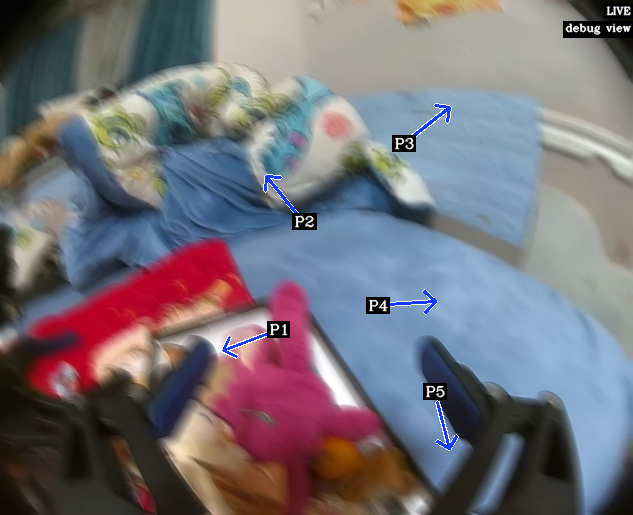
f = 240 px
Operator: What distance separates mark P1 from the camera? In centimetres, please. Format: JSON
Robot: {"result_cm": 28}
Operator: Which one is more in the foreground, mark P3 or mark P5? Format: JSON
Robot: {"result": "mark P5"}
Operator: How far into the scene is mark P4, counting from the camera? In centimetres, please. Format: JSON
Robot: {"result_cm": 34}
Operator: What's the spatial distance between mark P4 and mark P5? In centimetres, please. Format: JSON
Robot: {"result_cm": 22}
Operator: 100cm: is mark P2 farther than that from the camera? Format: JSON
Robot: {"result": false}
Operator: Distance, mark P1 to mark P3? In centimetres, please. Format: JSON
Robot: {"result_cm": 77}
